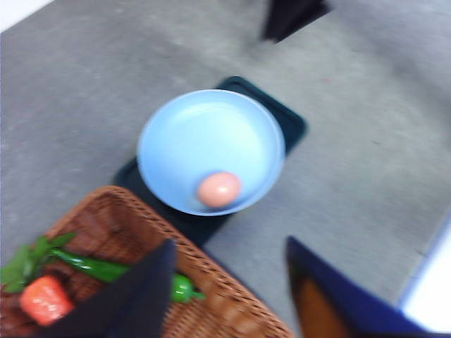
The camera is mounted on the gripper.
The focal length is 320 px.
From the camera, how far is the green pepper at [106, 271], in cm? ~37 cm
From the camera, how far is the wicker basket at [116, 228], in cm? ~42 cm
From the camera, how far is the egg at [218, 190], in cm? ~41 cm
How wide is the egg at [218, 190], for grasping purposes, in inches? ~2 in
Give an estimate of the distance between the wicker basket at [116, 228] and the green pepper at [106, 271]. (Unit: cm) ~6 cm
